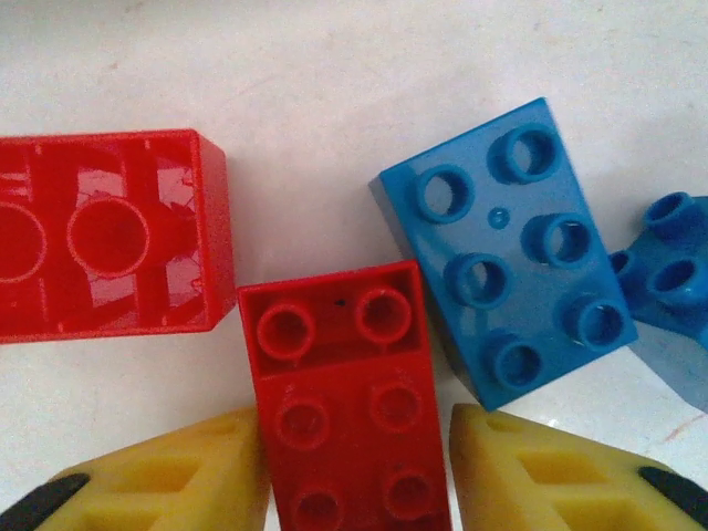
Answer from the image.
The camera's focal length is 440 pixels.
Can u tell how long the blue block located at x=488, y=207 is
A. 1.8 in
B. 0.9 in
A.
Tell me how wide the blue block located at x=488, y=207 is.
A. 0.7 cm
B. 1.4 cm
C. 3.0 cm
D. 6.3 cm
C.
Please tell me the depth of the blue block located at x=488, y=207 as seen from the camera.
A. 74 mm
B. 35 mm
A.
